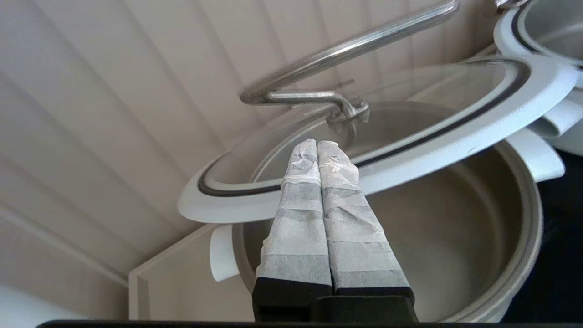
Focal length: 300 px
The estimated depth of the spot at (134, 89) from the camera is 15.0 inches.
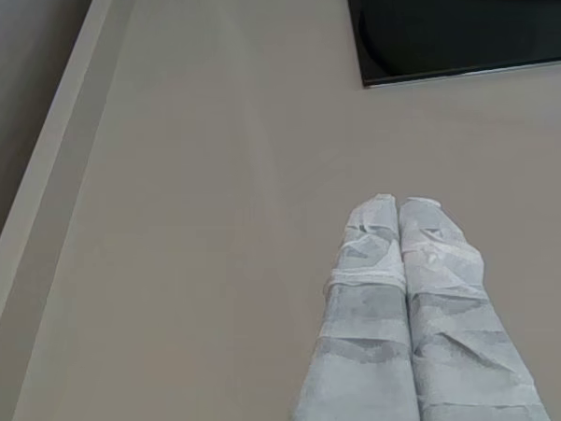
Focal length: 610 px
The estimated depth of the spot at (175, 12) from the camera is 19.7 inches.
